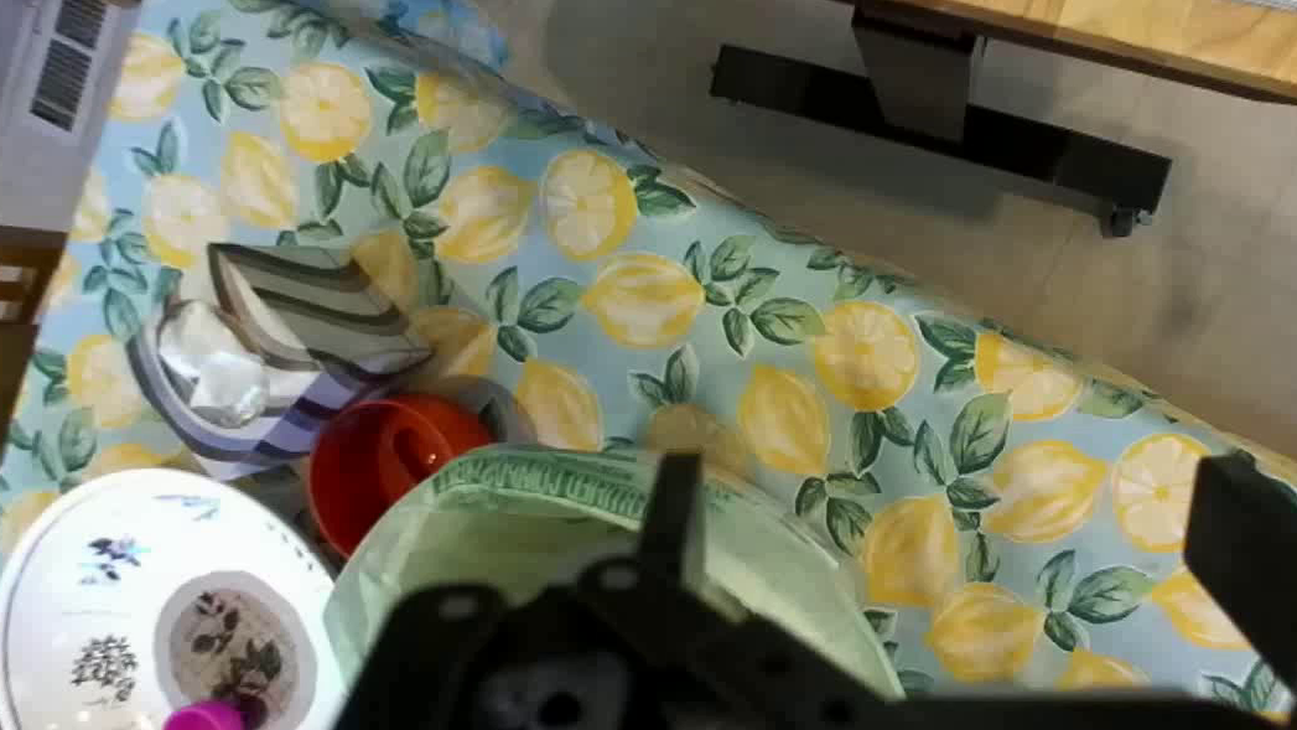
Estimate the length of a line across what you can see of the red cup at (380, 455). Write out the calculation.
Physical span: about 12.8 cm
Opposite edges: (311, 511), (451, 399)
Span in pixels = sqrt((451 - 311)^2 + (511 - 399)^2) = 179 px
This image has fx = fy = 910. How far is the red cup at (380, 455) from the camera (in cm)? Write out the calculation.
Distance from the camera = focal length * physical span / span in pixels = 910 * 12.8 / 179 = 65.1 cm
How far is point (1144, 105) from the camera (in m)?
1.401
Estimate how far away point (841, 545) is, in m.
0.659
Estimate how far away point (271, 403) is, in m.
0.587
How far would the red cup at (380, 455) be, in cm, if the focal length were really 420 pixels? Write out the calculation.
Distance from the camera = focal length * physical span / span in pixels = 420 * 12.8 / 179 = 30.0 cm
